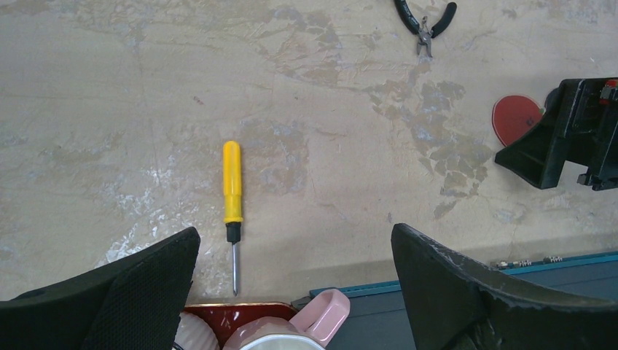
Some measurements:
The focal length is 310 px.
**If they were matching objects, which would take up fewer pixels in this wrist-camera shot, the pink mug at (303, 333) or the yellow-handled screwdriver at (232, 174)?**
the yellow-handled screwdriver

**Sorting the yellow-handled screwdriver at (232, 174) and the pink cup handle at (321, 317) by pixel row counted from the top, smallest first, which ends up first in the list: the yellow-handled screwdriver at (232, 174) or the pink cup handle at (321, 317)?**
the yellow-handled screwdriver

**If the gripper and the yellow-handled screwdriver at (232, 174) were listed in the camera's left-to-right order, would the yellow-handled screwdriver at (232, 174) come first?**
yes

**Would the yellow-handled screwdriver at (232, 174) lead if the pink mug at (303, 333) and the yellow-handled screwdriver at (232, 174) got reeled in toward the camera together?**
no

